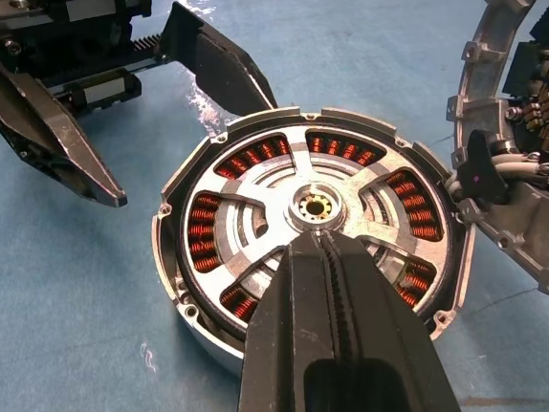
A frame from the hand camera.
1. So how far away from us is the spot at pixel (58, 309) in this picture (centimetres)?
about 12.9 centimetres
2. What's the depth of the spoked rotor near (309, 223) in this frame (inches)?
about 4.3 inches
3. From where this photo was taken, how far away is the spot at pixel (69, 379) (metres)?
about 0.115 metres
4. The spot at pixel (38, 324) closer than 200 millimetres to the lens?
yes
